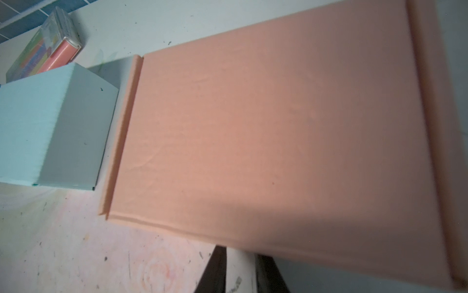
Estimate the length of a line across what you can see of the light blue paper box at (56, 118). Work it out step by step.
True size ≈ 10.2 cm
Edge pixels: (52, 186), (60, 67)
Size in pixels = sqrt((60 - 52)^2 + (186 - 67)^2) = 119 px
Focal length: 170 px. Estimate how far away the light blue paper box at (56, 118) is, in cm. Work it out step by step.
Depth = focal length * true size / size in pixels = 170 * 10.2 / 119 = 14.6 cm
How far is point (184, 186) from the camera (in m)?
0.09
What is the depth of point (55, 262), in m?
0.16
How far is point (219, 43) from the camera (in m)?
0.10
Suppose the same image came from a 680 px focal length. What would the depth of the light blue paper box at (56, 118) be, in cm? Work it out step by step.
Depth = focal length * true size / size in pixels = 680 * 10.2 / 119 = 58.3 cm
